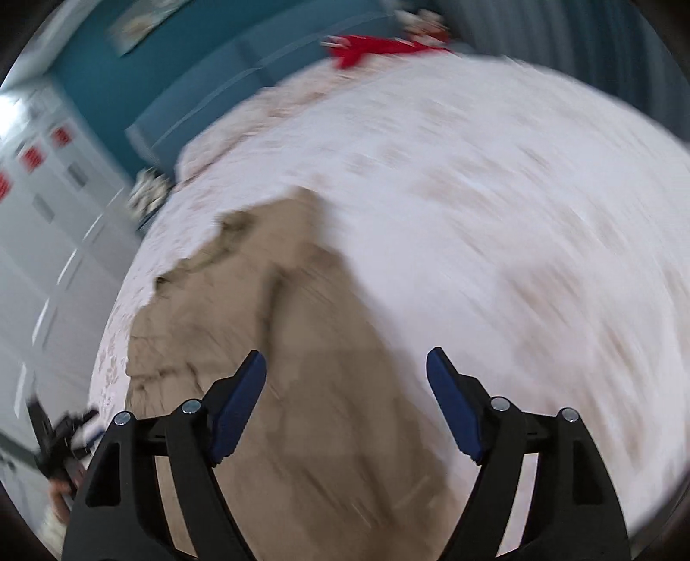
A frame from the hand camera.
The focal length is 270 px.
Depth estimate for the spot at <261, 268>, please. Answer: 13 in
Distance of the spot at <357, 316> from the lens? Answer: 10 in
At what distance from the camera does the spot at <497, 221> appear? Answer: 10 in
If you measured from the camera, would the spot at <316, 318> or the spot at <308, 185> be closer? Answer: The spot at <316, 318>
